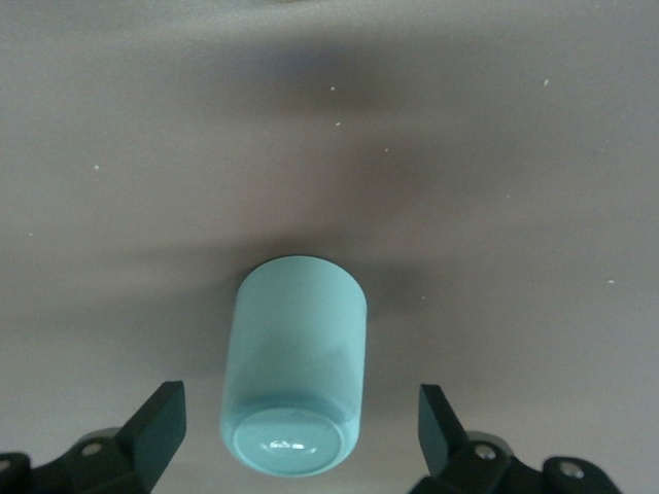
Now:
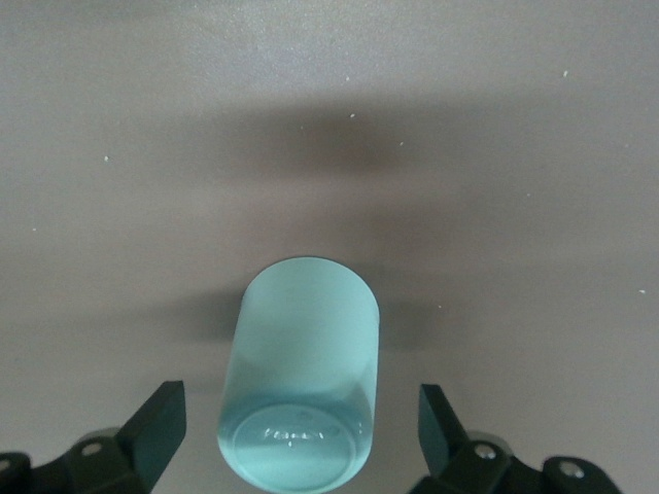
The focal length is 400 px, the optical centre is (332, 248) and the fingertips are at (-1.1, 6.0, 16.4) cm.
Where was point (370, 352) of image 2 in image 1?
[357, 350]
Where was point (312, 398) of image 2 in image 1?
[303, 400]
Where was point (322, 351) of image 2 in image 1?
[312, 355]
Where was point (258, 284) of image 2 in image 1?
[250, 285]
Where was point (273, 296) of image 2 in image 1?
[265, 300]
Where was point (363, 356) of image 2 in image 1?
[351, 356]
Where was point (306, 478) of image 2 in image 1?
[301, 463]
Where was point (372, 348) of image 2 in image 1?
[359, 345]
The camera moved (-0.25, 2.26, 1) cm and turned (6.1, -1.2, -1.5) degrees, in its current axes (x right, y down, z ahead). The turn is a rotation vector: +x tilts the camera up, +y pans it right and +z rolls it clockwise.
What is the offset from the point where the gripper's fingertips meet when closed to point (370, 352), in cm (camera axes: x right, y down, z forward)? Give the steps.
In image 1: (357, 350)
Lens distortion: small
With the camera's turn undone = (357, 350) rotated by (-6.1, 1.2, 1.5) degrees = (363, 398)
Parallax in y = 398 - 352 = 46 px
Pixels from centre = 398 - 248 = 150 px
Depth = (focal length * move down - pixels from centre * move ahead) / parallax = (400 * 2.26 - 150 * 1) / 46 = (904 - 150) / 46 = 754 / 46 = 16.4 cm
Right of the camera = (x - centre x) * depth / focal length = (370 - 332) * 16.4 / 400 = 1.6 cm
Down from the camera = (y - centre y) * depth / focal length = (352 - 248) * 16.4 / 400 = 4.3 cm
From the fingertips = (right, down, depth) - fingertips = (1.6, 4.3, 16.4) - (-1.1, 6.0, 16.4) = (2.7, -1.7, 0.0) cm
Is that point where the fingertips would close? maybe
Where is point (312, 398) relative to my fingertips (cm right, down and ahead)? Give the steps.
In image 1: (303, 400)
Lens distortion: small
With the camera's turn undone = (303, 400) rotated by (-6.1, 1.2, 1.5) degrees = (305, 450)
Parallax in y = 450 - 398 = 52 px
Pixels from centre = 450 - 248 = 202 px
Depth = (focal length * move down - pixels from centre * move ahead) / parallax = (400 * 2.26 - 202 * 1) / 52 = (904 - 202) / 52 = 702 / 52 = 13.5 cm
Right of the camera = (x - centre x) * depth / focal length = (312 - 332) * 13.5 / 400 = -0.7 cm
Down from the camera = (y - centre y) * depth / focal length = (398 - 248) * 13.5 / 400 = 5.1 cm
From the fingertips = (right, down, depth) - fingertips = (-0.7, 5.1, 13.5) - (-1.1, 6.0, 16.4) = (0.4, -0.9, -2.9) cm
Is that point where the fingertips would close? maybe
